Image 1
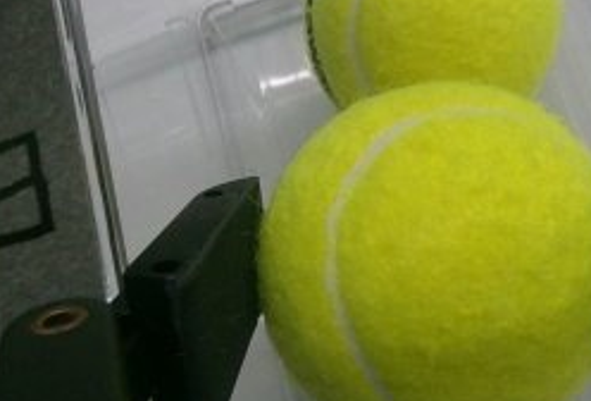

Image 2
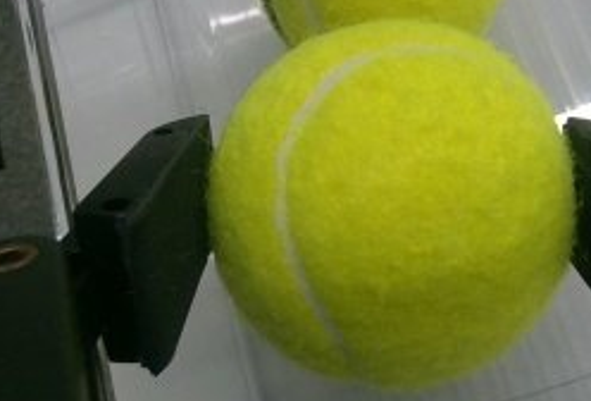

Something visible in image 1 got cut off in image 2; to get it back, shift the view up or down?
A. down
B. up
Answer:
B
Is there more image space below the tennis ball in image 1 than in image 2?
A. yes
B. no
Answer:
B
